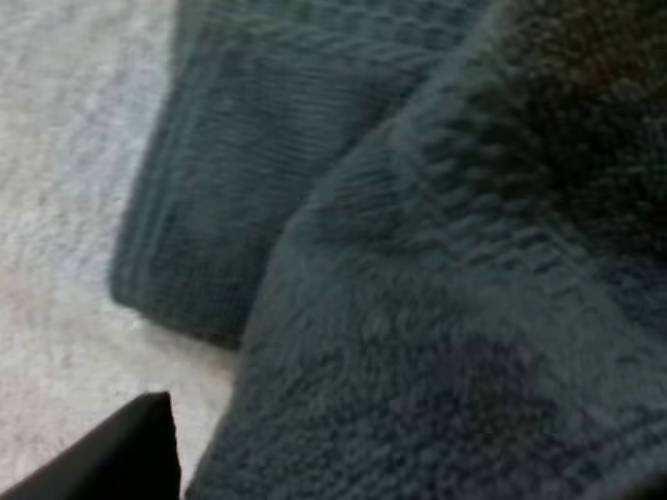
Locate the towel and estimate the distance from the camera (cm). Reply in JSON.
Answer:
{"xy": [438, 291], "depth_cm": 9.3}

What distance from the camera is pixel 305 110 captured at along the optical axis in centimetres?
13.0

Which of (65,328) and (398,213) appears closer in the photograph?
(398,213)

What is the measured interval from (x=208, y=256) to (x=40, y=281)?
0.068 m

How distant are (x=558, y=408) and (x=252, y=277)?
84mm

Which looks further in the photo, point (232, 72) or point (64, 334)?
point (64, 334)

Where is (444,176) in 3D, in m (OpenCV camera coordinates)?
(0.016, -0.013, 0.100)

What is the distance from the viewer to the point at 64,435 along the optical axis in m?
0.195

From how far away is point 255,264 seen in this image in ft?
0.466

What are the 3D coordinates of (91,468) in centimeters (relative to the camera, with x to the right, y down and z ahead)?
(-2.7, 2.3, 7.0)

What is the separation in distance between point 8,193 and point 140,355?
0.058m

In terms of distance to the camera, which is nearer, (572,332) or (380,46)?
(572,332)

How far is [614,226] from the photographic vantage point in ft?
0.309

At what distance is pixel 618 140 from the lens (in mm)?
94

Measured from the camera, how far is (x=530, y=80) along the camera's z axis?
0.311 feet

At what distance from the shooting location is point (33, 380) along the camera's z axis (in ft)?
0.631

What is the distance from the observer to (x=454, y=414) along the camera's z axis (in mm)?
77

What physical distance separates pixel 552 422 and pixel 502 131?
45 millimetres
